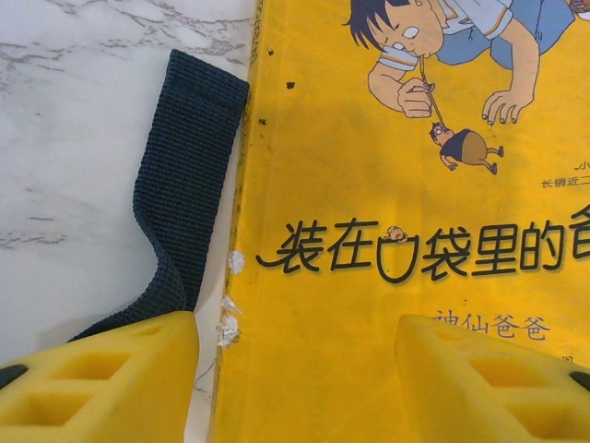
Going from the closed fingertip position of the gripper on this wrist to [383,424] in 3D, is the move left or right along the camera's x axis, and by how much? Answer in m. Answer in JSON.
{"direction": "right", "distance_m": 0.024}

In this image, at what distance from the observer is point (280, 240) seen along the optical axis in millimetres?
101

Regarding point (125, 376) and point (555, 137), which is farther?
point (555, 137)

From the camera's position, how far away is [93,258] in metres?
0.09

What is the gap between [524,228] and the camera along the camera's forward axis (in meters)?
0.12

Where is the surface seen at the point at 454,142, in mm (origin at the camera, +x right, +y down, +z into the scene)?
(52, -25, 117)

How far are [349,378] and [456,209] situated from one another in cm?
6.2

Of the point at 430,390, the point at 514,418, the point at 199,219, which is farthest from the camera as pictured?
the point at 199,219

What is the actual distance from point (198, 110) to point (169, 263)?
1.73 inches

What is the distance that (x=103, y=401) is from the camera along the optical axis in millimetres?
56

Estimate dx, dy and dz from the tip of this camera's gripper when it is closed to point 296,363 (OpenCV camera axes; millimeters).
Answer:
(0, 9, 1)

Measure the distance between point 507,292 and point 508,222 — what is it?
0.02 meters

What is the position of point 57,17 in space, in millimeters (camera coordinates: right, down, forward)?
(-57, -49, 86)

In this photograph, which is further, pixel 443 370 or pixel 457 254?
pixel 457 254

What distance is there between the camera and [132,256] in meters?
0.09

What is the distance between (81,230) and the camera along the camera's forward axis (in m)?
0.09

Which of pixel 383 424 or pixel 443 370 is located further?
pixel 383 424

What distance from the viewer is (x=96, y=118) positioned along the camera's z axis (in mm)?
89

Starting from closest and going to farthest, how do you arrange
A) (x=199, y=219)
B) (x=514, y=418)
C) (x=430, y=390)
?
(x=514, y=418) → (x=430, y=390) → (x=199, y=219)

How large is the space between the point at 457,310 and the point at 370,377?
3.4 cm

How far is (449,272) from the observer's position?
0.11 metres

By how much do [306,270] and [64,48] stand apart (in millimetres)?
83

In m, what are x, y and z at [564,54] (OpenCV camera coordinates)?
(0.099, -0.060, 0.130)

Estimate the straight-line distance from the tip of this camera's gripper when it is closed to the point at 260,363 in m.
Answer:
0.01

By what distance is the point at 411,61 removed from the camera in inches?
4.67

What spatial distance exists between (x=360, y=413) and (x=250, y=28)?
122mm

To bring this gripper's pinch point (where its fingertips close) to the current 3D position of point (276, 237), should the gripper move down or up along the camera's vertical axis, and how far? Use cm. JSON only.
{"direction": "up", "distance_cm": 2.5}
